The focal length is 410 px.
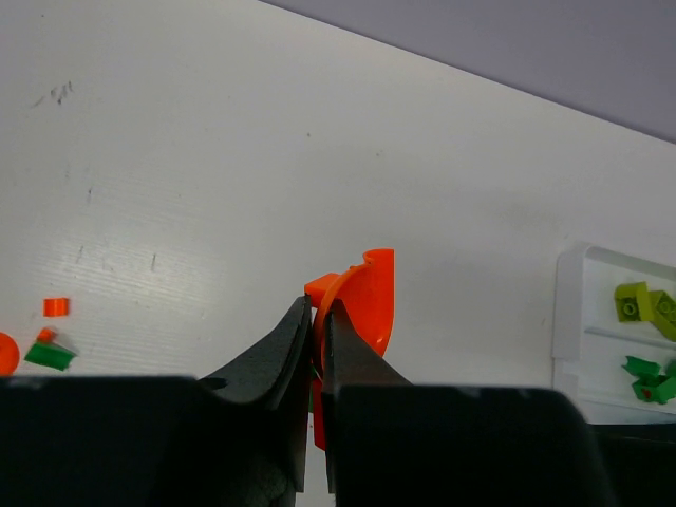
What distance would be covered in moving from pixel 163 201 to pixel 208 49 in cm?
17.8

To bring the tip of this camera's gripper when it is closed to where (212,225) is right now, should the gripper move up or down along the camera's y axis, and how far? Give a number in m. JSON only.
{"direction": "up", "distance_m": 0.048}

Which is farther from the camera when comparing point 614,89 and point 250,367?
point 614,89

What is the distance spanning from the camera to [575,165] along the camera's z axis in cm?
54.0

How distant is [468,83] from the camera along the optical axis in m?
0.521

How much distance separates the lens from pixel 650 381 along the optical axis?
18.98 inches

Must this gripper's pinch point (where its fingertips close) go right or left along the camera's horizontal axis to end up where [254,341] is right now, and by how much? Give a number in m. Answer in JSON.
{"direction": "left", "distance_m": 0.074}

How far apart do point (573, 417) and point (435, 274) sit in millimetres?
438

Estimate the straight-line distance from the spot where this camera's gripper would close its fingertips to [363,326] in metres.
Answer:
0.020

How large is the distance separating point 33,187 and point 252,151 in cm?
20.7

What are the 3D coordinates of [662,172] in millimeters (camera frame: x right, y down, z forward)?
(461, -118, 577)

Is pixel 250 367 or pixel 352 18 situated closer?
pixel 250 367

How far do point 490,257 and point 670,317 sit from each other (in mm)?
241

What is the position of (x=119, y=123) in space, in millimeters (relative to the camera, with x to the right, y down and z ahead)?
(-216, -133, 408)

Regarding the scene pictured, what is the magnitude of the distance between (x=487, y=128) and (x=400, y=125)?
117mm

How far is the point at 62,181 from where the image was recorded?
15.19 inches

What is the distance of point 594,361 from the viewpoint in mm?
488

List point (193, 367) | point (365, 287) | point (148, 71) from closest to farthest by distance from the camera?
1. point (365, 287)
2. point (193, 367)
3. point (148, 71)

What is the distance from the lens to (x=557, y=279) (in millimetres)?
497

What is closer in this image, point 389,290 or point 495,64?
point 389,290

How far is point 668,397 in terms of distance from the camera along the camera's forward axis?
1.538ft

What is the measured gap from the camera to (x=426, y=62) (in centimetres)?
51.0

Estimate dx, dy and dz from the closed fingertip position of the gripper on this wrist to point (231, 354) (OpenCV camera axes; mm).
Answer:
(-94, 76, 246)

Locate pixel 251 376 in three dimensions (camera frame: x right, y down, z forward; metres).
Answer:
(-0.016, 0.023, 0.078)

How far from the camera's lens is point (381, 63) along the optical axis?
494 millimetres

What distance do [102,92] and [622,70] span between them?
577mm

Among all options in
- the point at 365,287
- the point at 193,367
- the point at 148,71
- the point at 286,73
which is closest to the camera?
the point at 365,287
